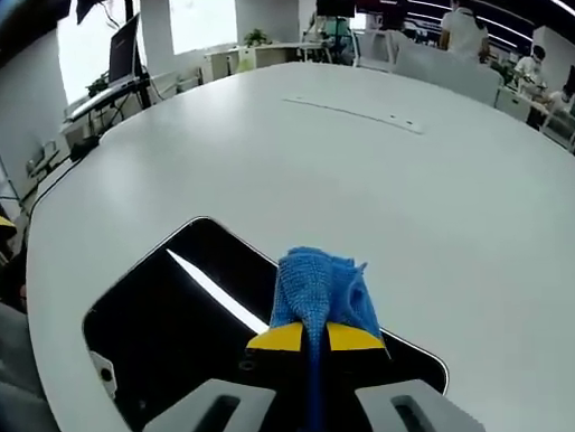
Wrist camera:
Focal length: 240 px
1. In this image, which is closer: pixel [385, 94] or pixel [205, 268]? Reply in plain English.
Of pixel [385, 94] and pixel [205, 268], the shallower in depth is pixel [205, 268].
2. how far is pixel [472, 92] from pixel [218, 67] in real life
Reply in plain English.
Measured in 3D, the distance from pixel [218, 67] to pixel [472, 92] is 179.0 inches.
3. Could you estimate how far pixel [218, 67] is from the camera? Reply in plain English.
In camera coordinates, pixel [218, 67] has a depth of 150.5 inches.
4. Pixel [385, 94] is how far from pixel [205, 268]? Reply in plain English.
As the crow flies, pixel [205, 268] to pixel [385, 94] is 22.6 inches.
